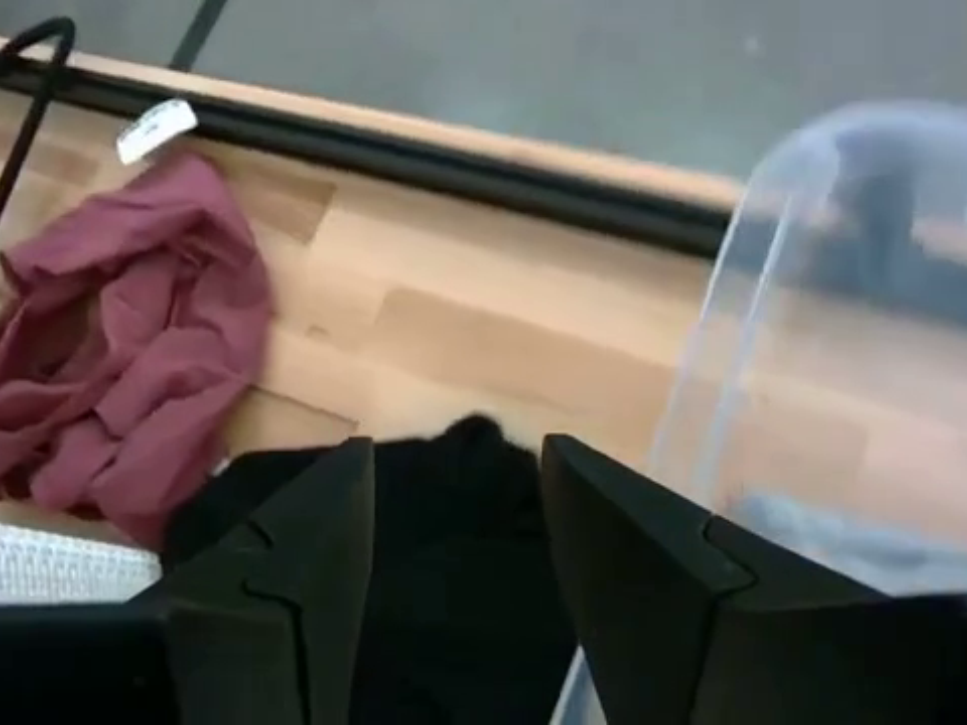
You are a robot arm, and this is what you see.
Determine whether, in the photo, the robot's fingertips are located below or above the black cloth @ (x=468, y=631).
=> above
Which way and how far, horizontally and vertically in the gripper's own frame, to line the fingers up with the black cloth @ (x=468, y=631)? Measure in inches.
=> 0.6in right; 6.1in down
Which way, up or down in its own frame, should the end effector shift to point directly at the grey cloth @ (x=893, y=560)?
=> down
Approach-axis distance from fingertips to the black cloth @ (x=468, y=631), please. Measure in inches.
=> roughly 5.1in
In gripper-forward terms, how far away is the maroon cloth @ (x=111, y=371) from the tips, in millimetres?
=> roughly 217mm
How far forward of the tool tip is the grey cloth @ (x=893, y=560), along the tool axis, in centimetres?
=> roughly 11.3cm
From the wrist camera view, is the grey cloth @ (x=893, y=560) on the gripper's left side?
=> no
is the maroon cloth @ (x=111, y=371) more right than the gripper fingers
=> no
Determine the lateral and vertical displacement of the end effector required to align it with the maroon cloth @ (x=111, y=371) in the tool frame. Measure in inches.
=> 6.5in left; 2.6in down
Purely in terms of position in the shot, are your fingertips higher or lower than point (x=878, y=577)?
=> higher
